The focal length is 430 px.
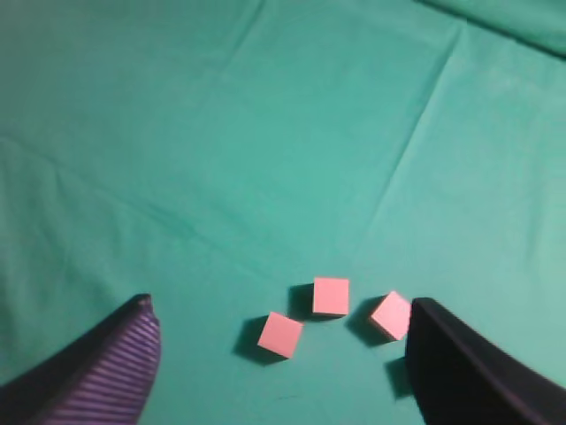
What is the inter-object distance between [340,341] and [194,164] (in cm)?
23.3

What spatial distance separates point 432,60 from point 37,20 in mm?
481

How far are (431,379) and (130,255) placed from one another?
38.3cm

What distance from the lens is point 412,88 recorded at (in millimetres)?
481

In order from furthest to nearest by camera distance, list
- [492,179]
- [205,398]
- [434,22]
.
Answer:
[434,22] > [492,179] > [205,398]

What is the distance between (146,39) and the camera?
1.721 ft

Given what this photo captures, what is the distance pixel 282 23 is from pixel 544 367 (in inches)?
17.52

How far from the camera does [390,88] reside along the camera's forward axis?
0.483 meters

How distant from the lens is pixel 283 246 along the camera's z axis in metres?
0.428

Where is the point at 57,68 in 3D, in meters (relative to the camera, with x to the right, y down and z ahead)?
(-0.270, -0.151, 0.518)

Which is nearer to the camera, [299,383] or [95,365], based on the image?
[95,365]

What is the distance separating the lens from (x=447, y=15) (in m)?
0.508

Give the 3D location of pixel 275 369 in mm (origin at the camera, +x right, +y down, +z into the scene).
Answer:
(-9, 154, 389)

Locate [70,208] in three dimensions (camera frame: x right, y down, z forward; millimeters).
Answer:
(-225, 13, 457)

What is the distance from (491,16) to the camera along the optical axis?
19.10 inches

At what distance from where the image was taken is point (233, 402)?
0.380 m

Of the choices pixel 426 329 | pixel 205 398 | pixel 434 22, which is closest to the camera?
pixel 426 329

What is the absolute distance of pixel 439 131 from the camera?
1.518 feet

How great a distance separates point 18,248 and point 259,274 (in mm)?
248

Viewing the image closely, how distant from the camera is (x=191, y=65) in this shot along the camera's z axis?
509 millimetres

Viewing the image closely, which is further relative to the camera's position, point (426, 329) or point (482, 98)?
point (482, 98)

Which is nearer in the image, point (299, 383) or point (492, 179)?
point (299, 383)

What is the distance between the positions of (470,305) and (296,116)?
0.847ft
